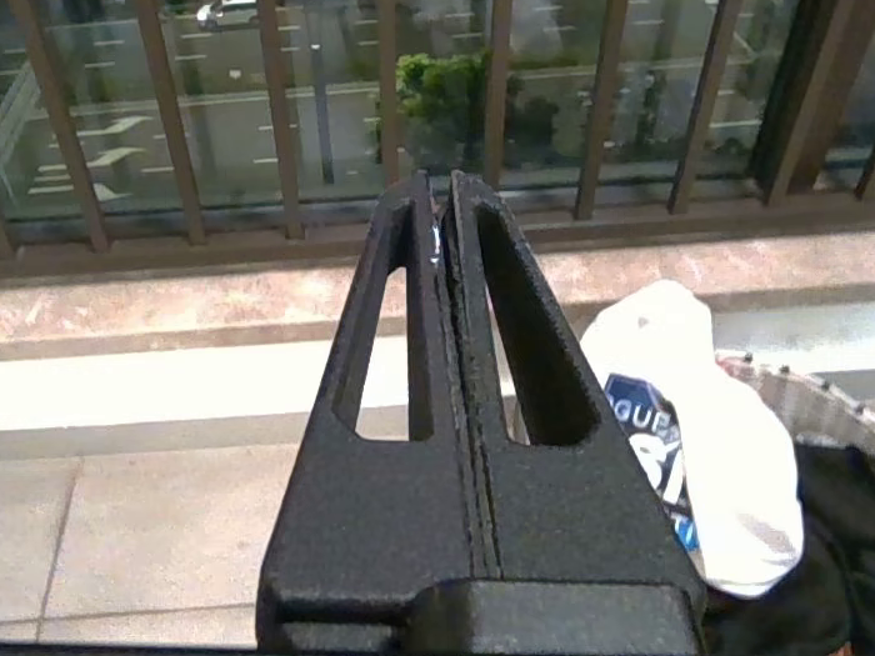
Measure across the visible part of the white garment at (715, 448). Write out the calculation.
Physical size ≈ 28.8 cm
Edges: (632, 293), (782, 574)
Apparent size = √((782 - 632)² + (574 - 293)²) = 319 px
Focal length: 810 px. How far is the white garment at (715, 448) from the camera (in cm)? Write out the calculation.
Distance from the camera = focal length · physical size / apparent size = 810 · 28.8 / 319 = 73.1 cm
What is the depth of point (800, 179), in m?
1.083
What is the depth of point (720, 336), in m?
1.139
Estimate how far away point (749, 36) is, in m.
0.962
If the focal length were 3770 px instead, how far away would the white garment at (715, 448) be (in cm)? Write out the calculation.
Distance from the camera = focal length · physical size / apparent size = 3770 · 28.8 / 319 = 340.4 cm
